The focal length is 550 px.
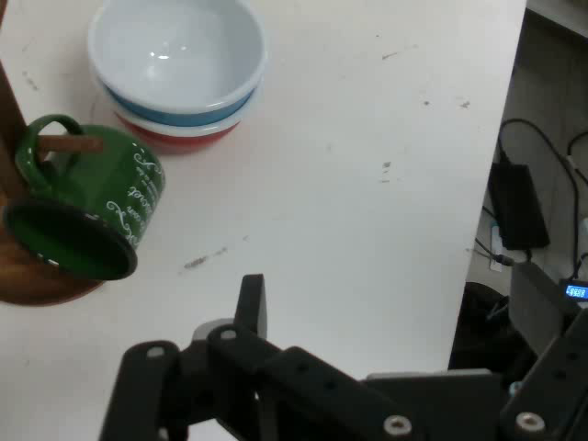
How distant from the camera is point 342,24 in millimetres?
644

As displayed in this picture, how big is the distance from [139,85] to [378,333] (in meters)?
0.307

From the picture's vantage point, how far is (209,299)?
47.3 centimetres

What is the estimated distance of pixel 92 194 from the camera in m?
0.350

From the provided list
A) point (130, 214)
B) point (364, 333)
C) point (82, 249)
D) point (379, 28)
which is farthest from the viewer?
point (379, 28)

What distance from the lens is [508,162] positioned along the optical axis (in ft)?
5.569

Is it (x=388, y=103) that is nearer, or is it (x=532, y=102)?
(x=388, y=103)

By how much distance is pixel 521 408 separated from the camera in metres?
0.096

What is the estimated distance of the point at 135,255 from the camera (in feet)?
1.204

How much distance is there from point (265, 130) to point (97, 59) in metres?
0.179

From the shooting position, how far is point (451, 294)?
53.2cm

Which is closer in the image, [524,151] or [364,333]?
[364,333]

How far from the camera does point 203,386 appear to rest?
0.131 meters

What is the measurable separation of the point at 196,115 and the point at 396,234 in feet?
0.743

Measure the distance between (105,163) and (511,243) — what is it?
1398 millimetres

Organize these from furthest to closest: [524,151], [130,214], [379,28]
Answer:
[524,151], [379,28], [130,214]

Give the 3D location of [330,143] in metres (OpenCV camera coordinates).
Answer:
(0.037, -0.078, 0.570)

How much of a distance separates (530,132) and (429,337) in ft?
4.804

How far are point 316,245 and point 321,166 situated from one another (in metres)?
0.087

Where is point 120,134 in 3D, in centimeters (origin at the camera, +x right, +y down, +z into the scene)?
(-11.9, -5.9, 38.3)

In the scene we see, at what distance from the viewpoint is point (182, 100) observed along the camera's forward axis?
516 millimetres

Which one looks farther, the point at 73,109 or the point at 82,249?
the point at 73,109

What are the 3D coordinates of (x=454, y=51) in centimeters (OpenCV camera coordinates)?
(19.1, -20.1, 66.9)
